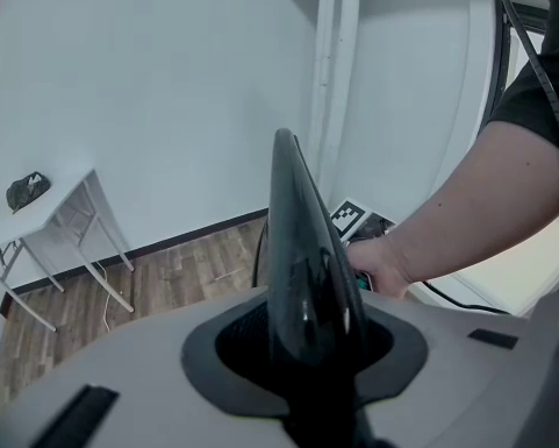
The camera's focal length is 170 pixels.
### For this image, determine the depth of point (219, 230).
1.532 m.

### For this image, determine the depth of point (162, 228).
1.267 m.

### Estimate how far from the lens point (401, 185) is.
0.867 m.

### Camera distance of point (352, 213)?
0.243 m.

